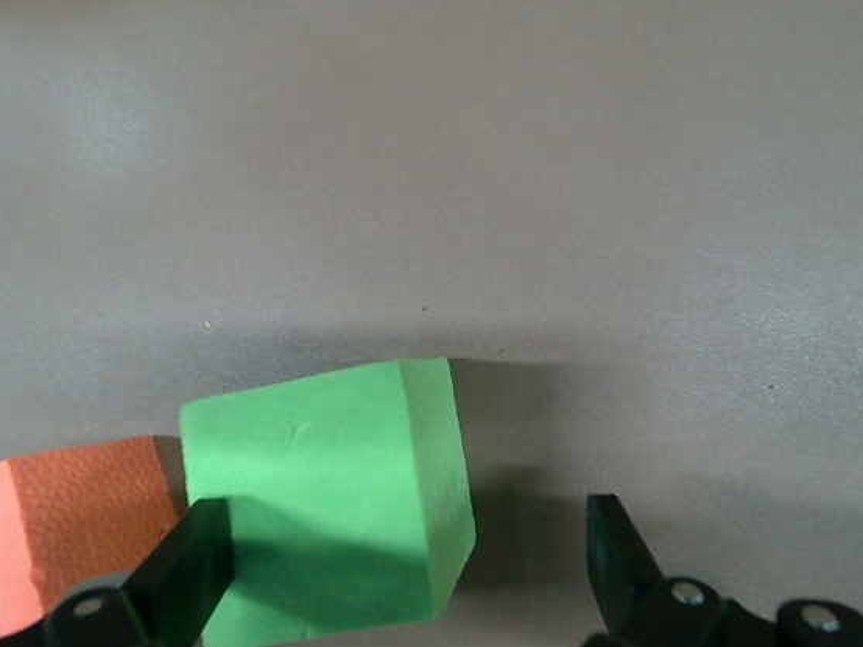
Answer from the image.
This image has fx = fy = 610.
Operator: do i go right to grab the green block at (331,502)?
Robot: no
